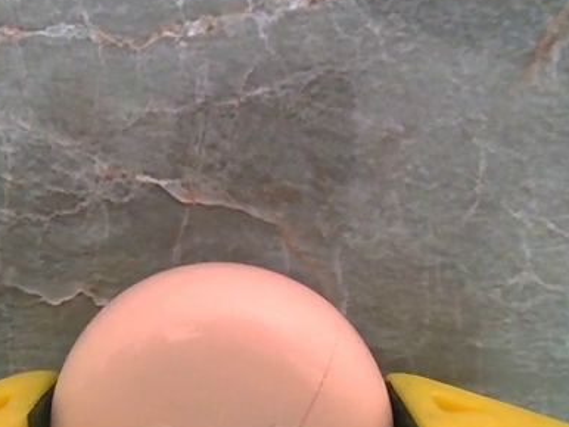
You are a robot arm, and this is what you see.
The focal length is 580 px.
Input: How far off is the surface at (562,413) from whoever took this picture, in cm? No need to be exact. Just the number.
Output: 10
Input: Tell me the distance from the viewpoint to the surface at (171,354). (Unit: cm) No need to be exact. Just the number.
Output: 7
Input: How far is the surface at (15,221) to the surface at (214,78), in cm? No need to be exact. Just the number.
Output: 4
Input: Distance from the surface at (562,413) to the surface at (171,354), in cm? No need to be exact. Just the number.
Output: 7
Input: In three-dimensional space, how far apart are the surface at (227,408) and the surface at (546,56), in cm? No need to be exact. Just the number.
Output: 7
